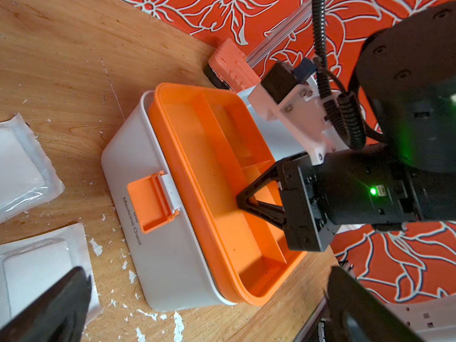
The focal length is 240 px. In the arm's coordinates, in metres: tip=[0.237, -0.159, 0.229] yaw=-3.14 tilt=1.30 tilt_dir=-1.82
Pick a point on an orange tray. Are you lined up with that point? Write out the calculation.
Orange tray: at (218, 167)
Going straight down, the gripper lands at: (56, 330)
Gap right in the picture ≈ 0.101 m
Gap up in the picture ≈ 0.158 m
Picture right, in the arm's axes = (cos(yaw), sin(yaw)) = (cos(-3.14), sin(-3.14)) = (-1.000, -0.002)
Picture up, in the arm's axes = (-sin(yaw), cos(yaw)) = (0.002, -1.000)
Move = gap right × picture right + gap up × picture up = 0.101 × (-1.000, -0.002) + 0.158 × (0.002, -1.000) = (-0.101, -0.158) m
Target = tip + move = (0.237, -0.159) + (-0.101, -0.158) = (0.136, -0.317) m
Distance to move = √((-0.101)² + (-0.158)²) = 0.188 m
Lined up (within 0.02 m)? 0.188 ≥ 0.02, so no
